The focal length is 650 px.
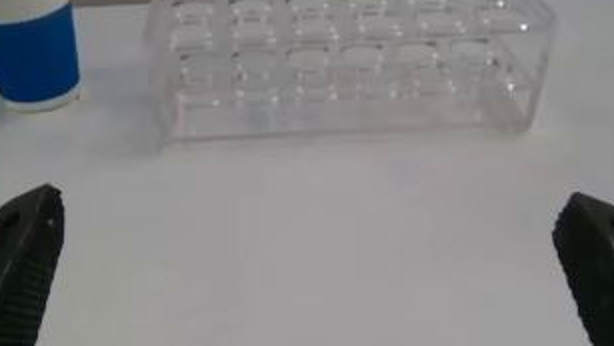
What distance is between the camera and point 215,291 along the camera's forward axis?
30.9 cm

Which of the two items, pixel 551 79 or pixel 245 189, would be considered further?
pixel 551 79

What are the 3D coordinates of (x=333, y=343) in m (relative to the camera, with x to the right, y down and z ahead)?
(0.011, 0.076, 0.284)

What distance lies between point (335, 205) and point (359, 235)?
28mm

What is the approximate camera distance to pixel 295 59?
0.396 metres

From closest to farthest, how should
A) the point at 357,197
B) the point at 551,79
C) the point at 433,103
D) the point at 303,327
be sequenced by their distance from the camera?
1. the point at 303,327
2. the point at 357,197
3. the point at 433,103
4. the point at 551,79

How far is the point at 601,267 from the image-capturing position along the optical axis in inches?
4.29

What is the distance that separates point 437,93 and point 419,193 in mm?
80

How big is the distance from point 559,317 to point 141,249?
206mm

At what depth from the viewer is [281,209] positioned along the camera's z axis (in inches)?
14.24

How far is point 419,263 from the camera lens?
32.7cm

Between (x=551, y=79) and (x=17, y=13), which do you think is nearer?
(x=17, y=13)

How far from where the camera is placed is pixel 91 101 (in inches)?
18.20

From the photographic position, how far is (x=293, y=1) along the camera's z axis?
42.5 cm

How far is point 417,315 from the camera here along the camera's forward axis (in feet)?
0.979

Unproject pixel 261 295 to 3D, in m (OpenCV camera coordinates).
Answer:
(-0.022, 0.059, 0.307)

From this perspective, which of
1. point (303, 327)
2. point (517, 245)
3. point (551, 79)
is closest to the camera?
point (303, 327)

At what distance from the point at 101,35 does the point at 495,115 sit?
1.081ft

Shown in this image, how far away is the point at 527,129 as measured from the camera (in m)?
0.426

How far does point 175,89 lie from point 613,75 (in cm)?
31.1

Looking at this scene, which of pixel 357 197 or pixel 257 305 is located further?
pixel 357 197

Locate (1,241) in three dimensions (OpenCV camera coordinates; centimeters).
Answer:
(-4.7, 1.0, 9.5)

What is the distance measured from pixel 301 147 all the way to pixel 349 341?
0.157m
